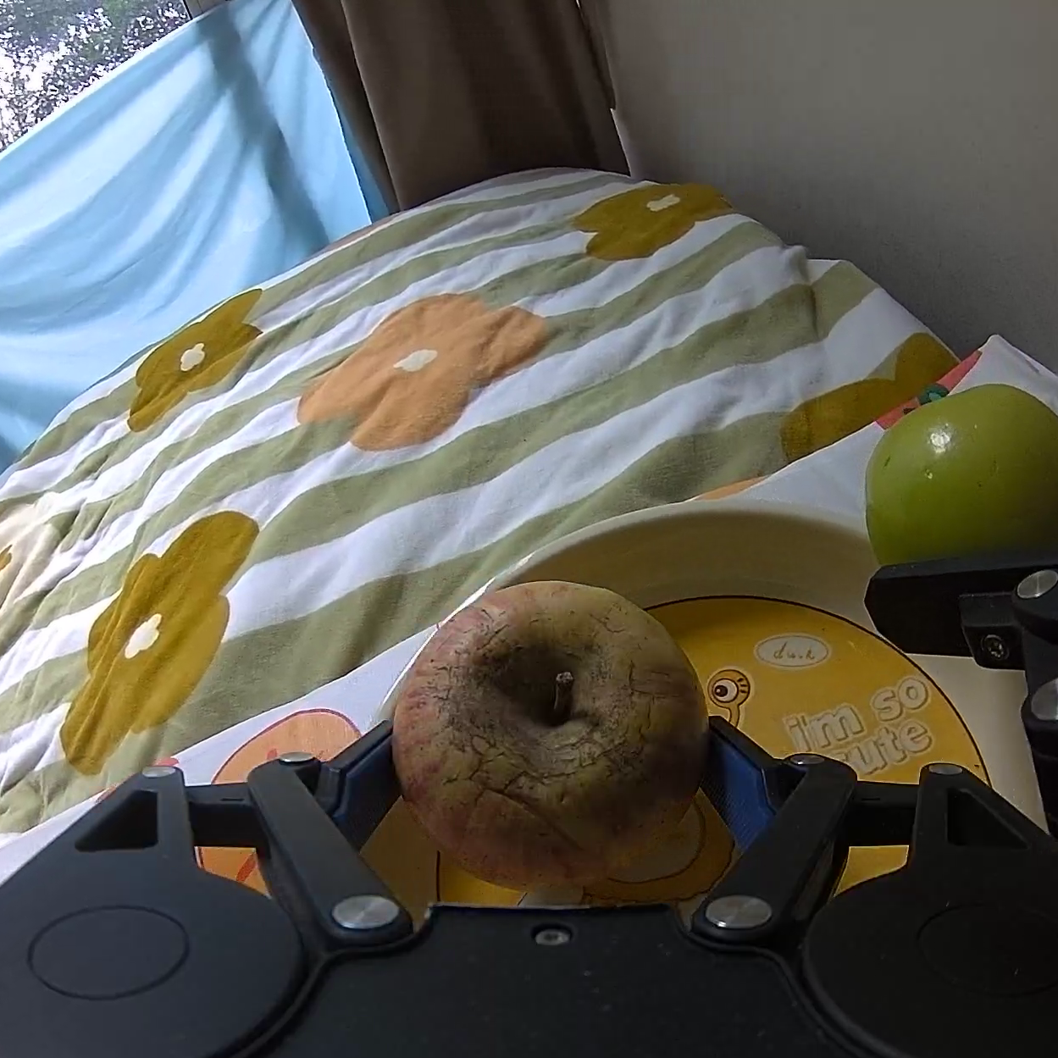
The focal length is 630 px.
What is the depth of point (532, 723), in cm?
12.0
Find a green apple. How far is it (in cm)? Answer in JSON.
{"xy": [979, 468], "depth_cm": 9.6}
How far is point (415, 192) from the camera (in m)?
1.070
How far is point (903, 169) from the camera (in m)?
0.576
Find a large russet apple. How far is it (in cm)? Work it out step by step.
Pixel: (551, 724)
Endpoints: (424, 827), (672, 639)
Size in the image = sqrt((672 - 424)**2 + (827 - 639)**2) = 311 px
Physical size ~ 6.3 cm
Depth = focal length * physical size / size in the image = 630 * 6.3 / 311 = 12.8 cm
